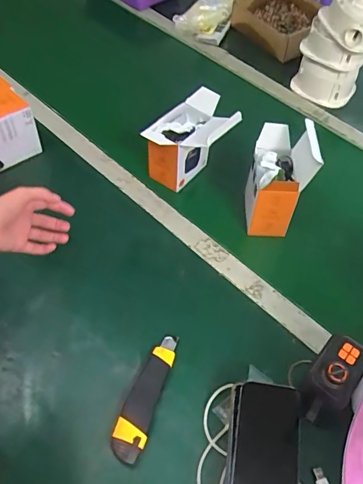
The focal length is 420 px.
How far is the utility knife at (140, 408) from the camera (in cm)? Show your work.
Edges: (165, 335), (122, 463)
True size across the line of sight ~ 16.9 cm
Size in the image = sqrt((165 - 122)**2 + (463 - 335)**2) = 135 px
Depth = focal length * true size / size in the image = 420 * 16.9 / 135 = 52.6 cm
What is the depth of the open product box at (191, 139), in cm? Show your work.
Edges: (219, 97), (148, 169)
True size across the line of sight ~ 17.4 cm
Size in the image = sqrt((219 - 148)**2 + (169 - 97)**2) = 101 px
Depth = focal length * true size / size in the image = 420 * 17.4 / 101 = 72.4 cm
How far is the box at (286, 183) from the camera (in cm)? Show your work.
Edges: (306, 118), (278, 237)
True size across the line of sight ~ 20.0 cm
Size in the image = sqrt((306 - 278)**2 + (237 - 118)**2) = 122 px
Depth = focal length * true size / size in the image = 420 * 20.0 / 122 = 68.9 cm
